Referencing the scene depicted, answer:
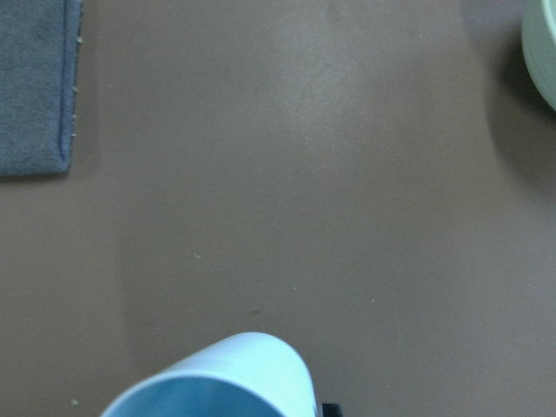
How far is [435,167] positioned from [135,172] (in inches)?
6.80

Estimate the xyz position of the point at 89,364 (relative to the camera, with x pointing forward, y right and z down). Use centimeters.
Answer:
(21.4, -10.1, 8.4)

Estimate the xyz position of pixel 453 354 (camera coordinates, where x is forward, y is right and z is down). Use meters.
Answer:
(0.210, 0.091, 0.077)

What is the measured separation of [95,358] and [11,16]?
20.8 cm

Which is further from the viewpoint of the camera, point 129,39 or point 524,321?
point 129,39

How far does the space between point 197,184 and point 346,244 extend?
0.298ft

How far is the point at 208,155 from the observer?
0.769 feet

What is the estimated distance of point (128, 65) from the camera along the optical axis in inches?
9.70

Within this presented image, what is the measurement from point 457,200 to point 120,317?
19.7cm

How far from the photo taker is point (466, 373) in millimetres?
208

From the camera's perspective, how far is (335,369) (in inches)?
8.24

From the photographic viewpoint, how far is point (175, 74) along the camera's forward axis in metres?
0.245

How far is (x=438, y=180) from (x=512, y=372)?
0.108 meters

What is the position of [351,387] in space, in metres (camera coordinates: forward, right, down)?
(0.207, 0.037, 0.093)

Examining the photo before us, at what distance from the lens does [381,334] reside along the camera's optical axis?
8.37 inches

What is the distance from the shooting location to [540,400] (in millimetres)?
205

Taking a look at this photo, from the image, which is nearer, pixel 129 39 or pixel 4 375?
pixel 4 375

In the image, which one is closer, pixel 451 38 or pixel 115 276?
pixel 115 276

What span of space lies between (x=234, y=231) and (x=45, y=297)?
0.360ft

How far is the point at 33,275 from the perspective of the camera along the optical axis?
0.733 feet

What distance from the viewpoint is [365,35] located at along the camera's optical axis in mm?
247
